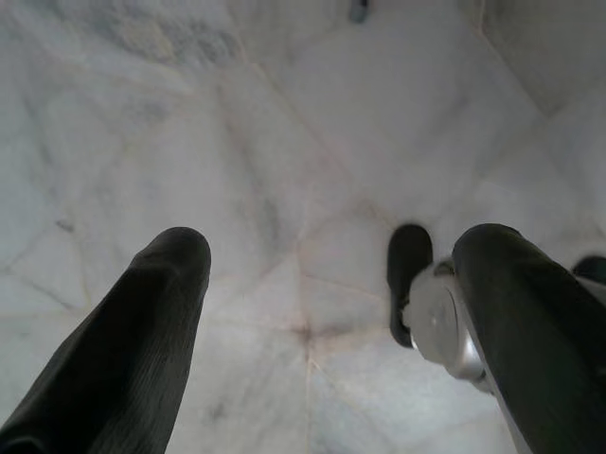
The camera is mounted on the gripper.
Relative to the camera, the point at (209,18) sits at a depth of 23.6 inches.
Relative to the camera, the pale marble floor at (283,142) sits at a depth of 23.8 inches.
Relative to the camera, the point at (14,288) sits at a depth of 26.1 inches.
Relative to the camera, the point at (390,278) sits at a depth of 23.3 inches.
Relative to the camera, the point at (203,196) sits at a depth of 24.5 inches.
